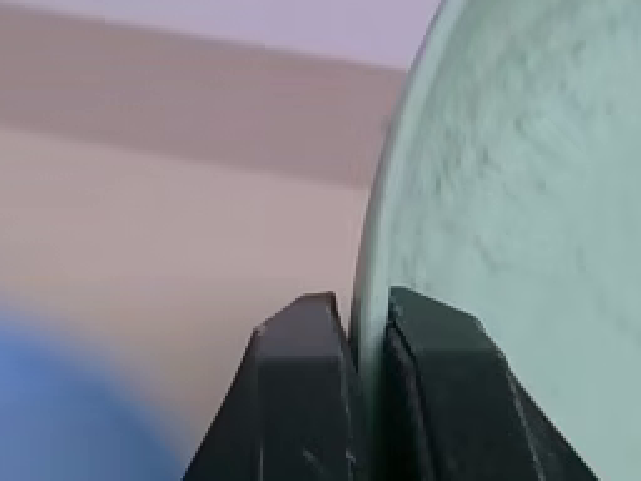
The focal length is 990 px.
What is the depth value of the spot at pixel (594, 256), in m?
0.133 m
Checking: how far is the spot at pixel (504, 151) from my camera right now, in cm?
12.8 cm
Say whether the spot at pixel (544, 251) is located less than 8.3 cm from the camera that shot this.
no
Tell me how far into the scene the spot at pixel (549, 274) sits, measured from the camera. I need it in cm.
12.9 cm
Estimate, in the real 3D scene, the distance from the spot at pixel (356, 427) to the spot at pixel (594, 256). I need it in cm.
6.9 cm
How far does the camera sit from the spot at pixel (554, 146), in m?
0.133 m
